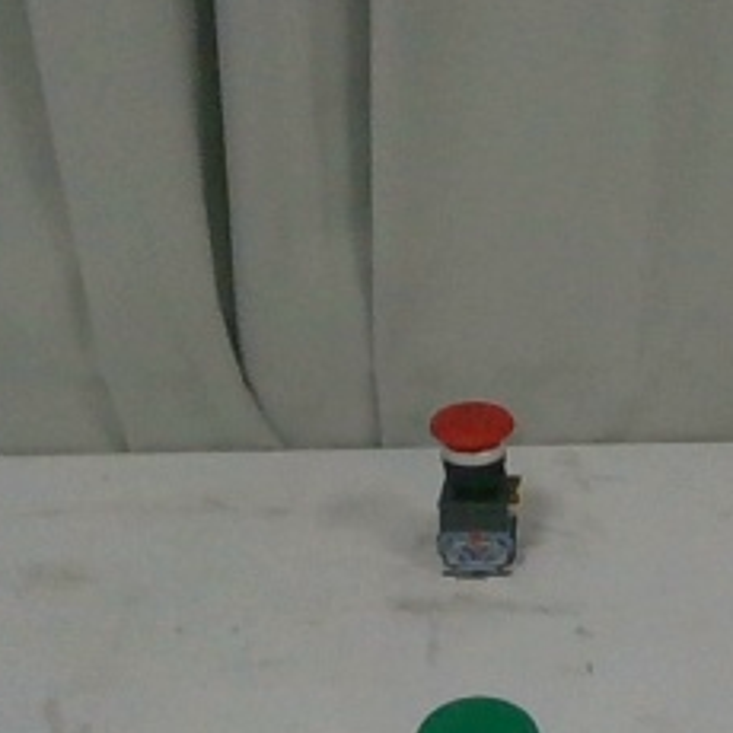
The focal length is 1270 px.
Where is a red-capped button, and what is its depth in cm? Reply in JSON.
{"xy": [473, 428], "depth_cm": 57.2}
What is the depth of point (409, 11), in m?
0.558
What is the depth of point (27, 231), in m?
0.626
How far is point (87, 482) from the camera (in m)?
0.690
